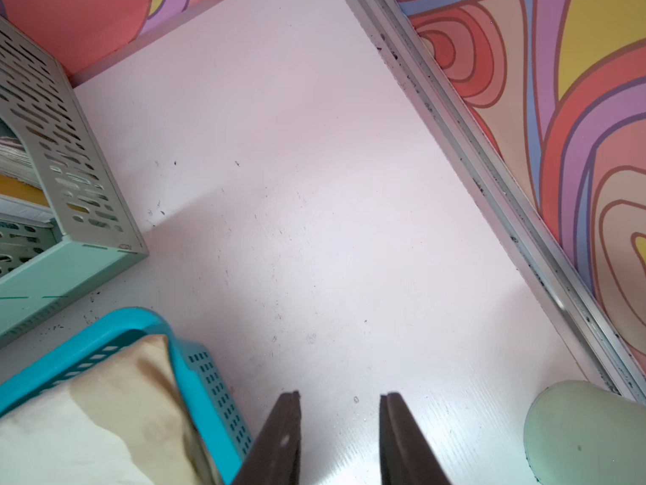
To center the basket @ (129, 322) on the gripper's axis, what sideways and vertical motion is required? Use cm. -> 15.8 cm left and 4.6 cm down
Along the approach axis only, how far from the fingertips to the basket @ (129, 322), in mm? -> 95 mm
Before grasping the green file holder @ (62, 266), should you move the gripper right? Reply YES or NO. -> NO
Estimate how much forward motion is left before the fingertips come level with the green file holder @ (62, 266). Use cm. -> 15.3 cm
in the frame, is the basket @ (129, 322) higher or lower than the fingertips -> higher
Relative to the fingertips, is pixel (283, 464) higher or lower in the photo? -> lower
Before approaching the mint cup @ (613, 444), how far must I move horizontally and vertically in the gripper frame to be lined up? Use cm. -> 18.8 cm right and 11.9 cm down
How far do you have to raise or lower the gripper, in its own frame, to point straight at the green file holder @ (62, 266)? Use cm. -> 3.7 cm down
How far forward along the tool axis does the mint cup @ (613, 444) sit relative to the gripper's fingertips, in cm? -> 6.2 cm
